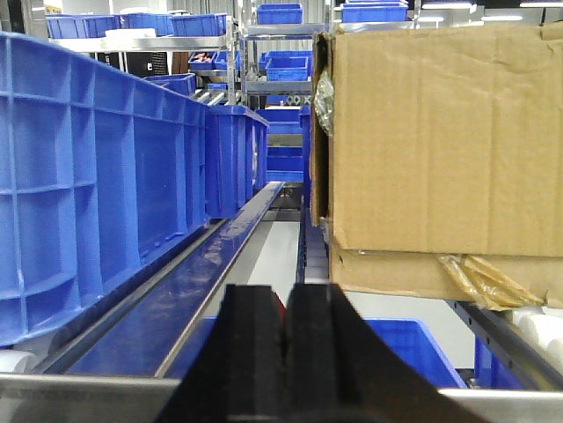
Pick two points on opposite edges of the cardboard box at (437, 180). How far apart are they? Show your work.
Real size: about 19.0 cm
Edge pixels: (437, 29), (437, 297)
Apparent size = 297 - 29 = 268 px
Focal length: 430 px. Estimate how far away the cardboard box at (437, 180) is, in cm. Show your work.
Depth = focal length * real size / apparent size = 430 * 19.0 / 268 = 30.5 cm
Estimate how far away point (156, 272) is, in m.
0.388
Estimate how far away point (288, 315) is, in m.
0.097
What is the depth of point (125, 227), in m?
0.342
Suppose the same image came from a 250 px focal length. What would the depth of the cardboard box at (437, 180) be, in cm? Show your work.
Depth = focal length * real size / apparent size = 250 * 19.0 / 268 = 17.7 cm
